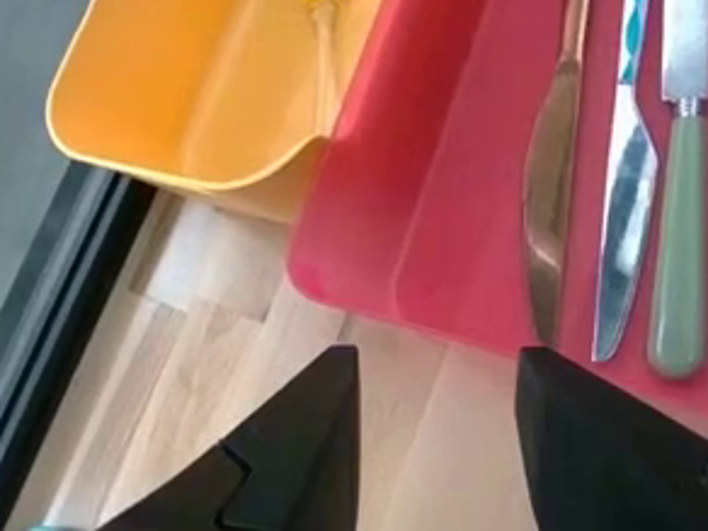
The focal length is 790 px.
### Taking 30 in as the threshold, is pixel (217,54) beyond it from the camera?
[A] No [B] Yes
A

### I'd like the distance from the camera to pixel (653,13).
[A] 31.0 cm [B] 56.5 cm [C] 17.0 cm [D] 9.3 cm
A

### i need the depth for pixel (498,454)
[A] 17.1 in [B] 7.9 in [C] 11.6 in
C

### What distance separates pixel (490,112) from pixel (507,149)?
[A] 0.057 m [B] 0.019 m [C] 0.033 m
B

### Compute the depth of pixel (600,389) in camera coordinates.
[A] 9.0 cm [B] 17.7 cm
A

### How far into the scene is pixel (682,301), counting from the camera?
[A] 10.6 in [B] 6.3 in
A

